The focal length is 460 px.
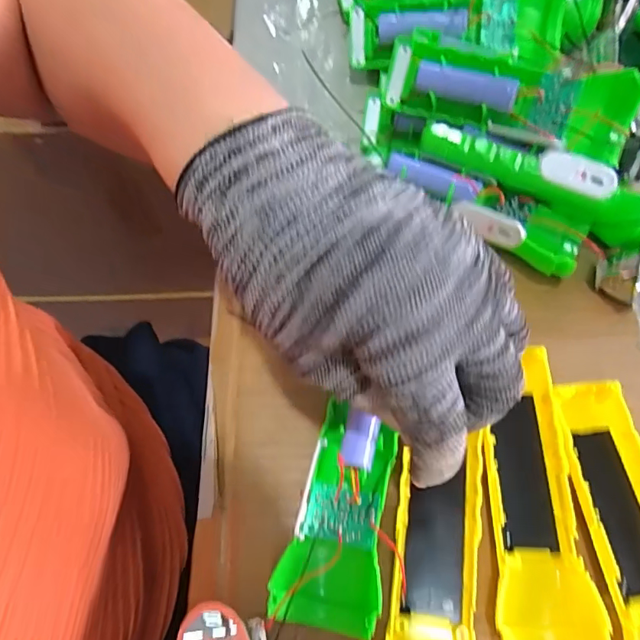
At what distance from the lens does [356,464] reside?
227mm

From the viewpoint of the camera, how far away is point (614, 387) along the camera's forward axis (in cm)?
25.5

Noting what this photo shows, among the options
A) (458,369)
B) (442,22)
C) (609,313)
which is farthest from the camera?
(442,22)

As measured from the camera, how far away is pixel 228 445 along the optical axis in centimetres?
26.8

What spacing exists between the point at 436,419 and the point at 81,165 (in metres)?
0.572

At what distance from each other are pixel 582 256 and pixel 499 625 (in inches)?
9.48

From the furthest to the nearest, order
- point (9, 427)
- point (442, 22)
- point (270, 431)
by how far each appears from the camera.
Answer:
point (442, 22) → point (270, 431) → point (9, 427)

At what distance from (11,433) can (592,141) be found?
358 millimetres

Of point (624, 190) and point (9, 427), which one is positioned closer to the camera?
point (9, 427)

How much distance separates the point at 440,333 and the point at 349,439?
0.361ft

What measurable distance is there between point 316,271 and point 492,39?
325 millimetres

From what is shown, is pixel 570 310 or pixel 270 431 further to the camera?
pixel 570 310

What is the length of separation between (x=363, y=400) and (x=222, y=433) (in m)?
0.123

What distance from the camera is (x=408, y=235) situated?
0.477ft

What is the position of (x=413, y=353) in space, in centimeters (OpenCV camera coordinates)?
(2.9, 1.1, 14.2)

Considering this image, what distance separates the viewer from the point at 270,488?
25.3 cm

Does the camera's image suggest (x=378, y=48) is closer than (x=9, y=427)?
No

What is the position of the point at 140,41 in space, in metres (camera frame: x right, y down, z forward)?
(-0.079, -0.121, 0.231)

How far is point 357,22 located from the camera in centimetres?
38.4

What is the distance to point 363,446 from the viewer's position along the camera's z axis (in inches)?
9.03

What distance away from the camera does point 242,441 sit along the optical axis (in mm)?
268

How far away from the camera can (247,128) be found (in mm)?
171

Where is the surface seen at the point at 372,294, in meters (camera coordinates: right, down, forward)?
(0.016, -0.007, 0.139)
